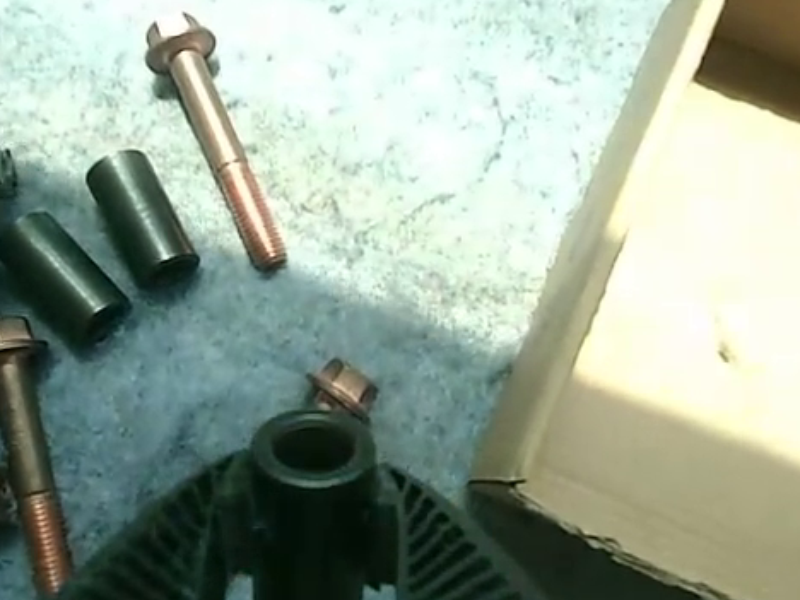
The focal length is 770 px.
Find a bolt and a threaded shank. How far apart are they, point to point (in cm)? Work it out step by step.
Bolt: pixel (182, 45), depth ~ 21.2 cm
Threaded shank: pixel (260, 236), depth ~ 20.8 cm
Gap across the image ~ 5.7 cm
Depth gap = 21.2 - 20.8 = 0.4 cm
Straight-line distance = sqrt(gap across the image**2 + depth gap**2) = sqrt(5.7**2 + 0.4**2) = 5.7 cm
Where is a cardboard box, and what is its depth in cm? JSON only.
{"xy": [686, 416], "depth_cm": 20.4}
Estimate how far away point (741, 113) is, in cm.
22.2
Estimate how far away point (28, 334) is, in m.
0.198
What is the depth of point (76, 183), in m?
0.217
